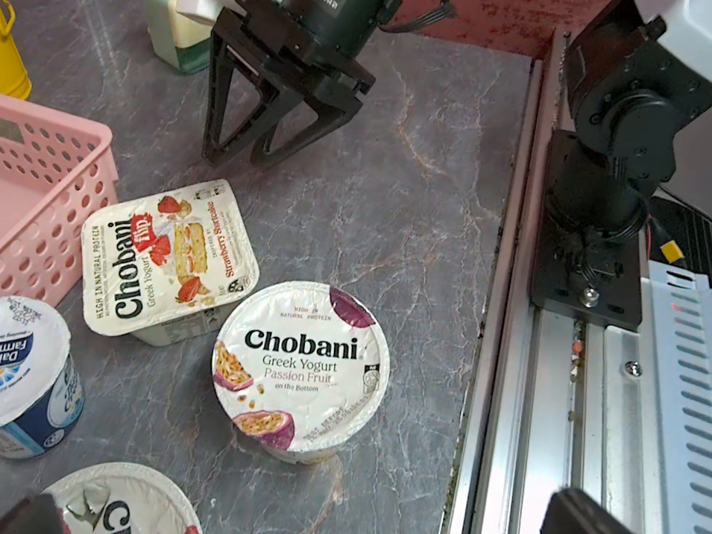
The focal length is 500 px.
- For my lab report, what is the width of the rectangular strawberry Chobani yogurt located at (170, 264)?
- Approximately 0.109 m
- distance from camera to the rectangular strawberry Chobani yogurt located at (170, 264)?
- Approximately 0.337 m
